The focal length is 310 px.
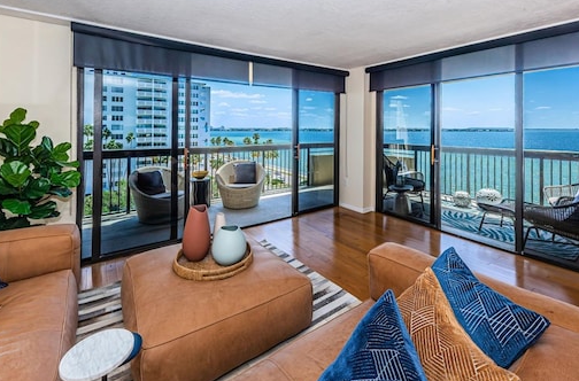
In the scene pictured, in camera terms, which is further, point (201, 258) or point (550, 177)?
point (550, 177)

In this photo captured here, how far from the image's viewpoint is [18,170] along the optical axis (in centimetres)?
216

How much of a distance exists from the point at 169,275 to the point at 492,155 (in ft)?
11.6

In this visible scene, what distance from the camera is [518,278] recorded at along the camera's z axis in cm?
271

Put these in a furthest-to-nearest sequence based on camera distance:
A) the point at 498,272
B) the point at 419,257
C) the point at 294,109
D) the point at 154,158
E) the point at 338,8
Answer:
the point at 294,109 → the point at 154,158 → the point at 498,272 → the point at 338,8 → the point at 419,257

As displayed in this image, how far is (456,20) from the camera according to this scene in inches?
103

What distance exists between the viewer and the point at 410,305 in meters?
1.06

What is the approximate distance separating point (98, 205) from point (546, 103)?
4494 millimetres

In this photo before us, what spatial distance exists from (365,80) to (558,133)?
2499 millimetres

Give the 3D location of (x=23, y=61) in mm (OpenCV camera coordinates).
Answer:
(-2276, -1111, 2649)

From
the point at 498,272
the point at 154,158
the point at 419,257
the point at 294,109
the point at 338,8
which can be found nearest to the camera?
the point at 419,257

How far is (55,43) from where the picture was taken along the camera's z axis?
2759 mm

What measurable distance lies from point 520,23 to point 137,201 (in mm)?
4178

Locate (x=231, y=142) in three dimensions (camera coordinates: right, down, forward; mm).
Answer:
(-895, -747, 4775)

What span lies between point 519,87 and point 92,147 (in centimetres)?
429

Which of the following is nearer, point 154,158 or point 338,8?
point 338,8

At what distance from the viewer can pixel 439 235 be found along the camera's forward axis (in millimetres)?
3762

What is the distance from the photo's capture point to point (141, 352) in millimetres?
1333

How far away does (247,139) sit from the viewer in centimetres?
494

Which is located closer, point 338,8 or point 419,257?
point 419,257

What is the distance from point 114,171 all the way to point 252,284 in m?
2.24

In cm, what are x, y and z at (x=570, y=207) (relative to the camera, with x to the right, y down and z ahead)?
(262, 15, 281)

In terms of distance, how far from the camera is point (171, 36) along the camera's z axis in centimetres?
310
